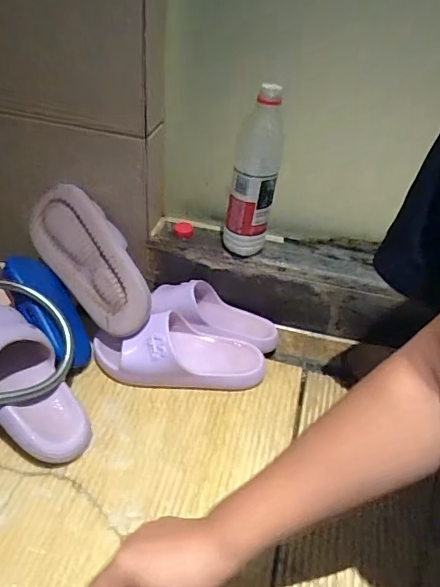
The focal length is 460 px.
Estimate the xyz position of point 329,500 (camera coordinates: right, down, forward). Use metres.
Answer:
(0.079, 0.152, 0.324)

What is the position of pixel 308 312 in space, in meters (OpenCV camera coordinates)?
(0.138, 0.038, 0.747)

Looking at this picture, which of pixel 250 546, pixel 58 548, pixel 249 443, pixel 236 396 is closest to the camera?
pixel 250 546

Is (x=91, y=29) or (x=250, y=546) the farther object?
(x=91, y=29)

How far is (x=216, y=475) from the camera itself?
1.749 feet

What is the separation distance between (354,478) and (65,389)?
1.247ft

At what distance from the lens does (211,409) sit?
61.2 cm

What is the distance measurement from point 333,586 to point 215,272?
46.8 centimetres

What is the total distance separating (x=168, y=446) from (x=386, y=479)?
302 mm

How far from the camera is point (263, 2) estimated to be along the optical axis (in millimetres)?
648

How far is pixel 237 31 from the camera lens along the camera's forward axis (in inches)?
26.56

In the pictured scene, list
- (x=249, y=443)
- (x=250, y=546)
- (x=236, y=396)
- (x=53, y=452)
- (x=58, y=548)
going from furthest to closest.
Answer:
(x=236, y=396) → (x=249, y=443) → (x=53, y=452) → (x=58, y=548) → (x=250, y=546)

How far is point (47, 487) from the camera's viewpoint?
489 millimetres

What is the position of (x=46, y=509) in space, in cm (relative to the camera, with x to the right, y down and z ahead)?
(-19.5, 24.4, 47.1)

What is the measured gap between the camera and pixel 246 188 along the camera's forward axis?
25.83 inches

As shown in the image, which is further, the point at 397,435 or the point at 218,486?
the point at 218,486

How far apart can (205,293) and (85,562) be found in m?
0.44

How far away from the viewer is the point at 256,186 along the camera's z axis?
2.148 ft

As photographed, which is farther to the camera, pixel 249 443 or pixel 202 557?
pixel 249 443

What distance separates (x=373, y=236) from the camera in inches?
29.57

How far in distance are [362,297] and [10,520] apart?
1.849 feet

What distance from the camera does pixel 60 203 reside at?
2.218 feet

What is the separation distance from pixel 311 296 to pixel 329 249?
0.253 ft
